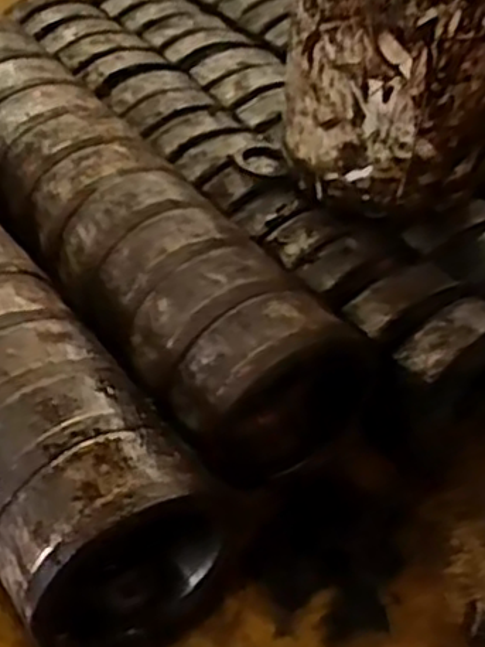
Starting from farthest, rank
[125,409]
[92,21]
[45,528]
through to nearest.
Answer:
[92,21] → [125,409] → [45,528]

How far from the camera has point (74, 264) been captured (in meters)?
1.08

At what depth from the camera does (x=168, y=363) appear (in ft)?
3.12

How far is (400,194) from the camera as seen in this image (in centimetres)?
111.0

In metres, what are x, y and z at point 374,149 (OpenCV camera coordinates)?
(0.157, -0.207, 1.081)

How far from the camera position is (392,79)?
1009mm

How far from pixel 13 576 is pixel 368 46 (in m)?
0.67

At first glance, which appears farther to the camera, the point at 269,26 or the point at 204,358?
the point at 269,26

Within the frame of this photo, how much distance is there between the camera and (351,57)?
39.79 inches

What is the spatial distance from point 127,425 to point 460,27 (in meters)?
0.54

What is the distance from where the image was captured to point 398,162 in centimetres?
108.2

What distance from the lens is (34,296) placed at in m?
0.96

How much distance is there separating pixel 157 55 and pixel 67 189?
458 millimetres

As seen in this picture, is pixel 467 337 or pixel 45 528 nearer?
pixel 45 528

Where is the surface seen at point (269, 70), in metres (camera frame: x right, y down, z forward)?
(0.040, -0.388, 1.392)

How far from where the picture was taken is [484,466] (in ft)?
3.66

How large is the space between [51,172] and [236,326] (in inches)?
14.98

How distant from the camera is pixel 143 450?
800mm

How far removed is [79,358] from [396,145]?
46.2cm

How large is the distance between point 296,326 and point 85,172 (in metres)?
0.38

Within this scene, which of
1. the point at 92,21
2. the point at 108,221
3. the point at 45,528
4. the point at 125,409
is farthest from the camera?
the point at 92,21

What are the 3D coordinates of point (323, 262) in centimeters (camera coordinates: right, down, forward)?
(9.9, -7.4, 110.2)

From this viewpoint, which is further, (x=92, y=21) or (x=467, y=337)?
(x=92, y=21)
